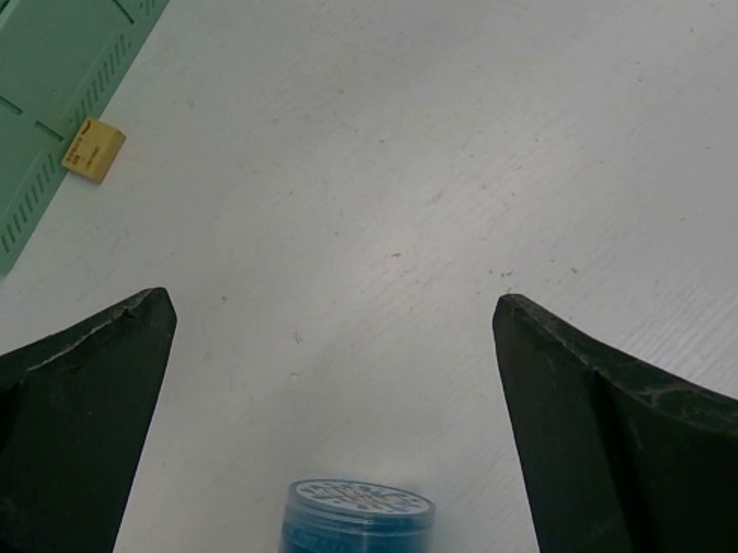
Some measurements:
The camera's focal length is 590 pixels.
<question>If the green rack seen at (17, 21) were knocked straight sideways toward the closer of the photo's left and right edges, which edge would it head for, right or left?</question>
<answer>left</answer>
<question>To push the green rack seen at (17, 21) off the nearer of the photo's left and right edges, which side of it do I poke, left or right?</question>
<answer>right</answer>
